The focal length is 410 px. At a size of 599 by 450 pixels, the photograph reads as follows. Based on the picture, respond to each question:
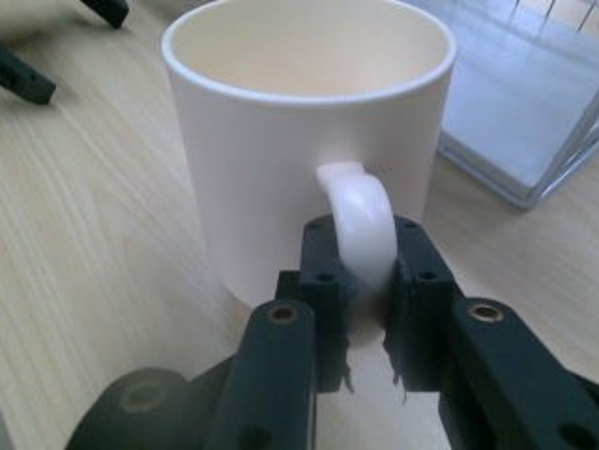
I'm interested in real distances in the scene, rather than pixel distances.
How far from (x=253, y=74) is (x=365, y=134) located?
0.101m

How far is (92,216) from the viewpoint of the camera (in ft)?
0.698

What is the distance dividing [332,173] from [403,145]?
0.068ft

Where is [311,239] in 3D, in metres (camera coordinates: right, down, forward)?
(0.003, 0.003, 0.091)

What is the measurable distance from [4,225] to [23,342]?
0.069 m

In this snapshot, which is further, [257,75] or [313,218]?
[257,75]

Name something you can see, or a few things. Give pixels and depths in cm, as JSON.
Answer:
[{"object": "cream mug", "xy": [307, 141], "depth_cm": 8.8}]

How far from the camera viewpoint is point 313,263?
0.081 metres

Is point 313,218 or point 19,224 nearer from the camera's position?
point 313,218

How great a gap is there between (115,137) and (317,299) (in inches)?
8.52

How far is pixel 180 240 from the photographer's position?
20.1 centimetres

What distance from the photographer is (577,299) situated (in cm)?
17.3

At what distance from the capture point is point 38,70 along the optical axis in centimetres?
29.1

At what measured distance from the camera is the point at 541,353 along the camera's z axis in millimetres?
58

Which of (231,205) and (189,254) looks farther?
(189,254)

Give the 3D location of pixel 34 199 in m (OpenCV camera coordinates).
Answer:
(-0.139, -0.013, 0.221)

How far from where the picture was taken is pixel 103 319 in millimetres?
179

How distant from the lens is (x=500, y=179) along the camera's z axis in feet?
0.659
